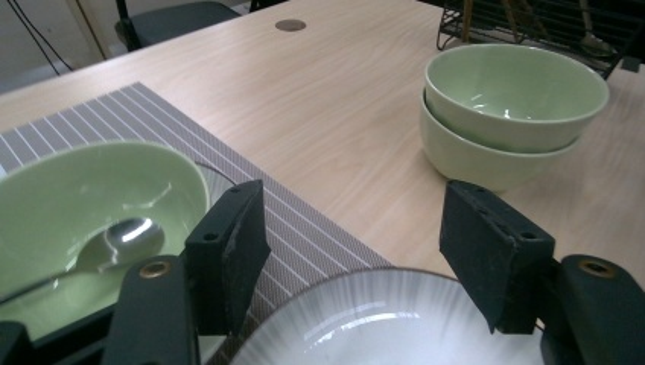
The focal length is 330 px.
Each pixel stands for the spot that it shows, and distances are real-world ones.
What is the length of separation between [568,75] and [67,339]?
331 mm

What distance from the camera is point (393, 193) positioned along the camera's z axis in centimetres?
27.9

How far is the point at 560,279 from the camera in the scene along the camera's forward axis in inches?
2.49

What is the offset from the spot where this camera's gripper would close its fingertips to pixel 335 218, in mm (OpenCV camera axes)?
(0, 21, 146)

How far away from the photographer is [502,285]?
0.234 feet

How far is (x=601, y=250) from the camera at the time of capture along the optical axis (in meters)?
0.246

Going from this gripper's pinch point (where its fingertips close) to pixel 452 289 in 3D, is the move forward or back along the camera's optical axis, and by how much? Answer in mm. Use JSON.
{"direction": "forward", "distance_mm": 65}

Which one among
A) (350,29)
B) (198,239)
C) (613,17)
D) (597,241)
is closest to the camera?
(198,239)

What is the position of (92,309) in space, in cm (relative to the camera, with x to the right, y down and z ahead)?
(-13.1, 7.2, 18.5)

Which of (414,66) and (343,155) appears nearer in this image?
(343,155)

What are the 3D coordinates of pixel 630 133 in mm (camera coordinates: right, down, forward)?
(327, -52, 348)

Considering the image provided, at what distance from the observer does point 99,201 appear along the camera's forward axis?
0.706ft

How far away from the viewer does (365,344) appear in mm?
182

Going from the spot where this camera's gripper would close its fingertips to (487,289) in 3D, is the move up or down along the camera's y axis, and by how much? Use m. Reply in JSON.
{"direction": "down", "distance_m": 0.018}

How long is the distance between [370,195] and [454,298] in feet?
0.379

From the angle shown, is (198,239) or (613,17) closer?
(198,239)

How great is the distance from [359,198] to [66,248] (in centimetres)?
20.4

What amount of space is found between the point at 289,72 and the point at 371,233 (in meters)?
0.256

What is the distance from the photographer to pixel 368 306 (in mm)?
186

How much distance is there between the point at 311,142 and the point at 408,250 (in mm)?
142

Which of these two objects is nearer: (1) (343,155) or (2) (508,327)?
(2) (508,327)

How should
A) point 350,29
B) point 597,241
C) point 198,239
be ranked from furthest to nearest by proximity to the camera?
1. point 350,29
2. point 597,241
3. point 198,239

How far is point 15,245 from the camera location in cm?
17.9

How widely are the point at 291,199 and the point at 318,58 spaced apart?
252mm

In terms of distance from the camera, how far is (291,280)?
22.2cm

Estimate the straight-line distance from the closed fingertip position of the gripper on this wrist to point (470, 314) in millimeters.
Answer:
114

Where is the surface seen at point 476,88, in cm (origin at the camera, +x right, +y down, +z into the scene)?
(14.0, -8.5, 29.9)
